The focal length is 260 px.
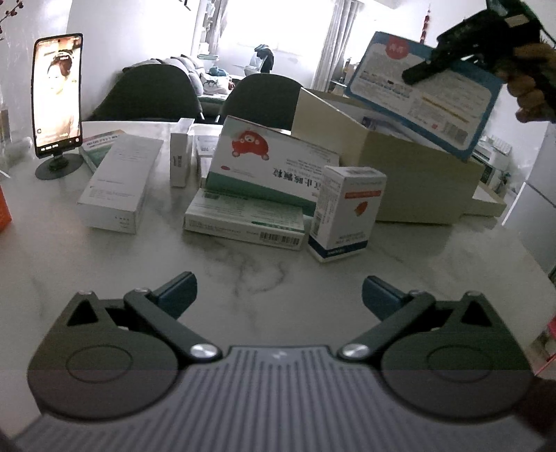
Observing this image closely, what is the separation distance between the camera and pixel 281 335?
17.1cm

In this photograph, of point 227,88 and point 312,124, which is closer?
point 312,124

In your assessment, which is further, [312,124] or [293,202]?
[312,124]

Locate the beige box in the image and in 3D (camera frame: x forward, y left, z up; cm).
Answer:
(392,167), at (28.0, -13.2, 5.6)

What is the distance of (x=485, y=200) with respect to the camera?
491 mm

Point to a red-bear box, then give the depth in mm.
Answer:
(271, 160), 262 mm

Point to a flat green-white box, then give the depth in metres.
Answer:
(243,220), 0.236 metres

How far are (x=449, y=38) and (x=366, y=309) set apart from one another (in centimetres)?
27.3

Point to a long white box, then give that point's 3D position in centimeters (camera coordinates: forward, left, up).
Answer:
(120, 180), at (22.1, 15.9, 3.3)

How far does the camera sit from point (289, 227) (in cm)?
24.2

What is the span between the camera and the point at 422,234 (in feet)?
1.082

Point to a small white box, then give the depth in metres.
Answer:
(347, 208), 0.218 metres

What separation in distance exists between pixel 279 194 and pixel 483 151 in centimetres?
219.2

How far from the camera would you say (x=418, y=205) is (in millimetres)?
327

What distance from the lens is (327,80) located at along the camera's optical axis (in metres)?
4.341

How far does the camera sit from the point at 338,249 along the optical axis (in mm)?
238

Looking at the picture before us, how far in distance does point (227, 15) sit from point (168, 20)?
8.678 feet

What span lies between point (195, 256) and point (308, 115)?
310mm

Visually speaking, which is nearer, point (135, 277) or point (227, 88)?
point (135, 277)

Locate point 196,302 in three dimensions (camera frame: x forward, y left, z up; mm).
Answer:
(178, 62, -65)

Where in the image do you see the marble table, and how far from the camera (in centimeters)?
(243, 271), 21.5 centimeters

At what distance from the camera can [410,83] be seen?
233 mm

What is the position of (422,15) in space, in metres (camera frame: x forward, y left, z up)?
(2.277, -1.894, 2.649)
